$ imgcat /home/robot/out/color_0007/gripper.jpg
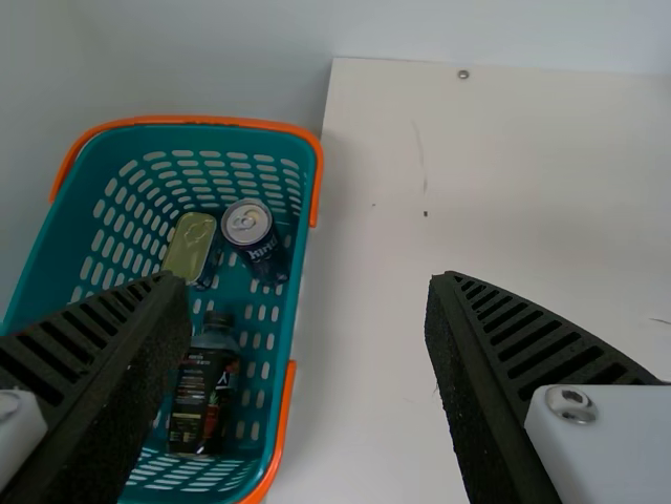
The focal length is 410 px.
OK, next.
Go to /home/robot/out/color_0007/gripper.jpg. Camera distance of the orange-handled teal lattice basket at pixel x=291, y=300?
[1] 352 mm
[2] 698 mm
[1]
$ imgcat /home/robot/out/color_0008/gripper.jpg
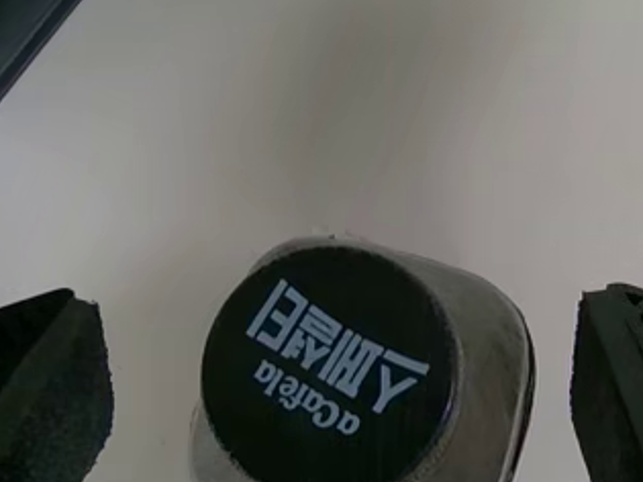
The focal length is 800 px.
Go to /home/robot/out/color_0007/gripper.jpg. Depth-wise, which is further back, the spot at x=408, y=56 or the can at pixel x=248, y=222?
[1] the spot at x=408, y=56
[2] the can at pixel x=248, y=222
[1]
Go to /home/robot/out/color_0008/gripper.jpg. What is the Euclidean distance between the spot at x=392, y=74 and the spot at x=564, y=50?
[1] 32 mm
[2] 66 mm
[2]
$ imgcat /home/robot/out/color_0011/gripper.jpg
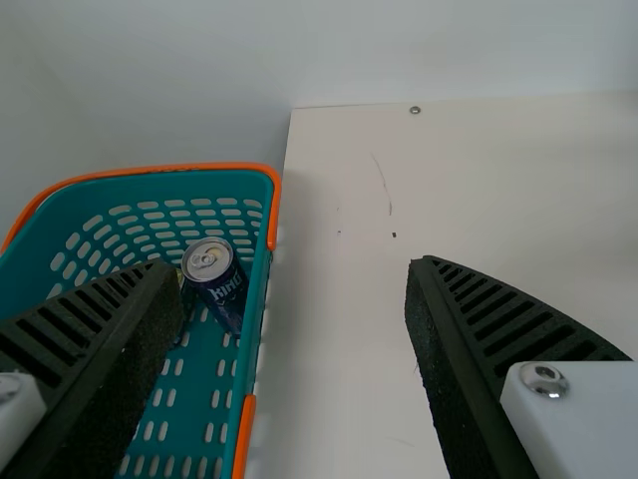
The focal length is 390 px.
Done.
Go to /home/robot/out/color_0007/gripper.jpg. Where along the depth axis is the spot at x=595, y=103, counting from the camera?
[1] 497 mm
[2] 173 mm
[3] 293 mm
[1]
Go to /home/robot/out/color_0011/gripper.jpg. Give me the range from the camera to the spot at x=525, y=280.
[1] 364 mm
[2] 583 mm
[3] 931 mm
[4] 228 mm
[1]
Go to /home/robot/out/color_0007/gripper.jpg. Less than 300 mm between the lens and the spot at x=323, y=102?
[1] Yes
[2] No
[2]
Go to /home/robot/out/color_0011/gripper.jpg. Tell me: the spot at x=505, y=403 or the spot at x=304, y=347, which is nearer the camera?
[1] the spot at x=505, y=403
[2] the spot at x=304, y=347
[1]
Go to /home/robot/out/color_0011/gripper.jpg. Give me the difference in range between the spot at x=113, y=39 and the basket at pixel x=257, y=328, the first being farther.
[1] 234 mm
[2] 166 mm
[2]
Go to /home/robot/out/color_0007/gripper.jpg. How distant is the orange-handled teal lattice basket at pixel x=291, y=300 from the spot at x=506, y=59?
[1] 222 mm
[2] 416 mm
[2]
